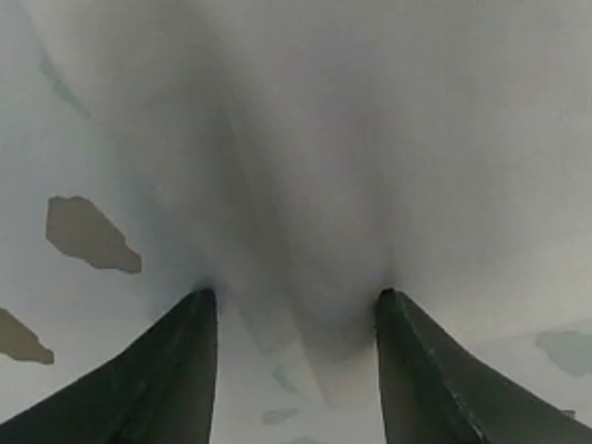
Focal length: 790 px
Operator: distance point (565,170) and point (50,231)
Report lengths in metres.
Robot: 0.091 metres
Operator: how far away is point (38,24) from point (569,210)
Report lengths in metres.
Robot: 0.096 metres
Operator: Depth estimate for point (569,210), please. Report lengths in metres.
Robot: 0.144 metres
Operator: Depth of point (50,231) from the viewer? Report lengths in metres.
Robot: 0.136 metres
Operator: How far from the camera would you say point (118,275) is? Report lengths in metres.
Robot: 0.144 metres
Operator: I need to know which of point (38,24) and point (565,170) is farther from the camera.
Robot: Point (565,170)
